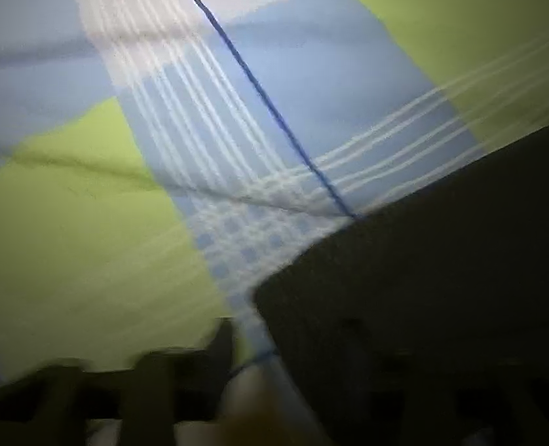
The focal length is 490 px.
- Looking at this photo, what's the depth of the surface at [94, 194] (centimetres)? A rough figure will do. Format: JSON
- {"result_cm": 25}
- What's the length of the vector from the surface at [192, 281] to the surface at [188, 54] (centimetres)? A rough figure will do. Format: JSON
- {"result_cm": 12}
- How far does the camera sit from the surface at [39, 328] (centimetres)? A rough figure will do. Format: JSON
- {"result_cm": 24}
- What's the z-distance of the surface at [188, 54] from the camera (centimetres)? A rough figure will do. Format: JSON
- {"result_cm": 26}
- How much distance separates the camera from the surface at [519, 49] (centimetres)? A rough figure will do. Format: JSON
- {"result_cm": 21}
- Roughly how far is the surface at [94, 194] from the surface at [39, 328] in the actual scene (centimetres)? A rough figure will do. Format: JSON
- {"result_cm": 8}
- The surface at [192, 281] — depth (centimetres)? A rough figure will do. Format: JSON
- {"result_cm": 22}
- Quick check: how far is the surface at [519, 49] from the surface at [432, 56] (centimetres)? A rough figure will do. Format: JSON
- {"result_cm": 4}
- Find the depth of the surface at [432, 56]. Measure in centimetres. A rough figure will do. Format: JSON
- {"result_cm": 22}
